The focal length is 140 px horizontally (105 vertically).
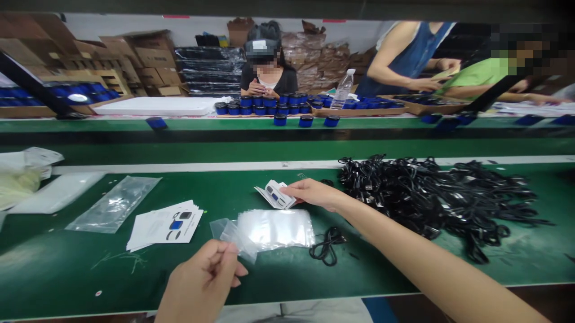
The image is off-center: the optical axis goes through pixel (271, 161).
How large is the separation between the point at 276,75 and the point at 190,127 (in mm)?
659

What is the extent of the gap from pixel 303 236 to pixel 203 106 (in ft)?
2.762

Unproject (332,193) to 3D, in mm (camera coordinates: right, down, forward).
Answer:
(98, 69, 227)

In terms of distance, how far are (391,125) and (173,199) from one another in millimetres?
1001

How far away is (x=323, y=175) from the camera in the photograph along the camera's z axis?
0.377m

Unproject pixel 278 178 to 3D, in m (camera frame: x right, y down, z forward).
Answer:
(0.018, 0.061, 0.371)

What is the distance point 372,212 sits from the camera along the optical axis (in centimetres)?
20.1

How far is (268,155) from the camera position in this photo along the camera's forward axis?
140.0cm

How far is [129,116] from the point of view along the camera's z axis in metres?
0.690

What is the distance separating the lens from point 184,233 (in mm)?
252

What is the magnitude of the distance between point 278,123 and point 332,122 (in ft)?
0.809

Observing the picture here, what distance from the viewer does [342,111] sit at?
731 mm

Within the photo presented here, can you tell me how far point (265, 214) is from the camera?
0.926 feet

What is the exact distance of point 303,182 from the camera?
0.270m

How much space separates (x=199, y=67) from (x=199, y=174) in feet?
8.836

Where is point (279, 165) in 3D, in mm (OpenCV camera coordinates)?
(23, 16, 410)

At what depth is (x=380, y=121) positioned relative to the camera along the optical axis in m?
0.706

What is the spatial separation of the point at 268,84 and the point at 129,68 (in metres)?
2.901
